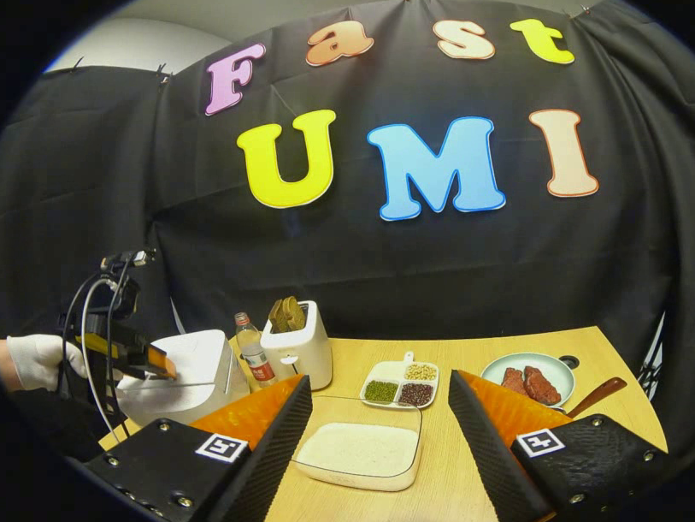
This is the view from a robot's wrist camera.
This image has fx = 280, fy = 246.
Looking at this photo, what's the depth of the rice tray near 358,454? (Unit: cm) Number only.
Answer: 34.2
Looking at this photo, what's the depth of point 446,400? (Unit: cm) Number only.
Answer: 43.2
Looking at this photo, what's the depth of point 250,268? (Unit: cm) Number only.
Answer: 86.7
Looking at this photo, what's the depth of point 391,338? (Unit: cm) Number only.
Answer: 78.5
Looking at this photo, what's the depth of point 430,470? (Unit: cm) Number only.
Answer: 28.3
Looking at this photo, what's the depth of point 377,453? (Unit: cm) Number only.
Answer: 33.9
